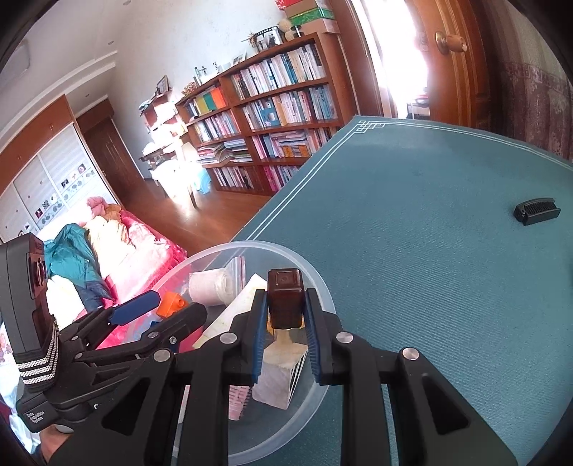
> I want to know how far the small brown-capped bottle at (x=285, y=305) is from the camera. Round it. Reply in plain English.
4 in or so.
> I want to know how far the teal table mat at (x=412, y=215) is from the camera. Round it. Reply in plain English.
9 in or so.
> I want to know how far pixel (x=356, y=311) is from the camera. Round it. Reply in plain English.
7 in or so.
> I want to know how far pixel (x=136, y=139) is from the camera. Round it. Reply in plain English.
126 in or so.
> I want to know how far pixel (x=256, y=268) is from the camera. Round it. Reply in plain English.
9 in or so.
> I want to know how far pixel (x=149, y=89) is from the camera. Round it. Reply in plain English.
79 in or so.
> What is the distance between the teal table mat at (x=412, y=215) and the small brown-capped bottle at (x=285, y=305), measured point to point? Round it. Reply in plain English.
Somewhere around 8 in.
> Camera distance of pixel (x=361, y=106)? Round it. Reply in plain English.
About 41 in from the camera.
